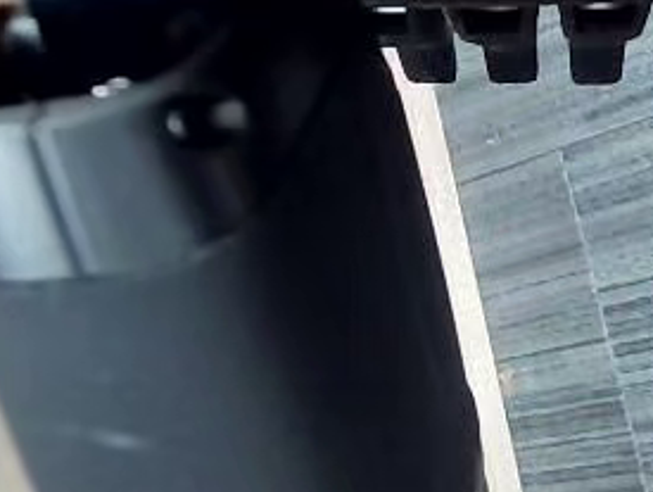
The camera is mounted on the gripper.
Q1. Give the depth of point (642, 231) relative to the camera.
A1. 58.6 cm

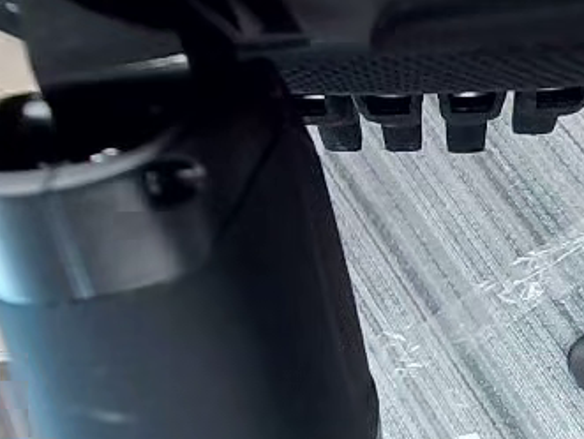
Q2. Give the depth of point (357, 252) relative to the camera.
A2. 66.4 cm

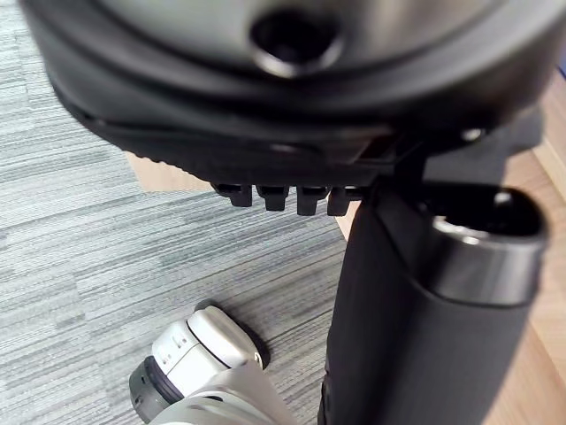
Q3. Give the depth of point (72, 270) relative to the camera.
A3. 52.3 cm

